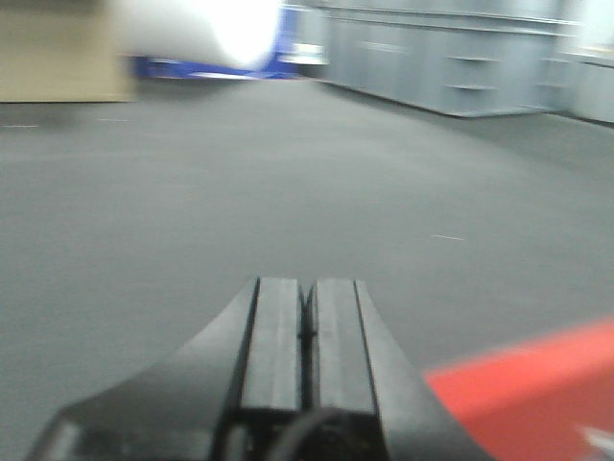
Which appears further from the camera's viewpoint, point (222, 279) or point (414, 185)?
point (414, 185)

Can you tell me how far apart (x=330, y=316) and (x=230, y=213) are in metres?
0.417

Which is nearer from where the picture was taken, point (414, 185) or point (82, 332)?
point (82, 332)

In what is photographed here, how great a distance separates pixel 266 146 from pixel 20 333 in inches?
19.88

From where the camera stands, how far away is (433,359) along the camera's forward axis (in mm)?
317

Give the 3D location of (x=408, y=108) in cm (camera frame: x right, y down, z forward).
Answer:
(28.2, -25.3, 118.6)

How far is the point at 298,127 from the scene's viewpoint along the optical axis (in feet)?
2.976

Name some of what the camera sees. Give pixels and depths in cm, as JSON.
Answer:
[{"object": "dark grey mat", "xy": [289, 174], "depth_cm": 64.2}]

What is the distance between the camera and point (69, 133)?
0.735 m

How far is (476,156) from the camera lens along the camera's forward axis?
0.806 meters

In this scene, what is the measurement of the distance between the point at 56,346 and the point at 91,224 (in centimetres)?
17.9

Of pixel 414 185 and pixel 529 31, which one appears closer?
pixel 414 185

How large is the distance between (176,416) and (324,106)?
1.105 meters

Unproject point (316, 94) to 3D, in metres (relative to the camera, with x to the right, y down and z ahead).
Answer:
(0.057, -0.309, 1.276)

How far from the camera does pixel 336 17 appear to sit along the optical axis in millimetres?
1387

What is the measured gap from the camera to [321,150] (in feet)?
2.506

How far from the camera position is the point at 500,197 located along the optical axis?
24.34 inches

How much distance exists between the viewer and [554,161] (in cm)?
81.3
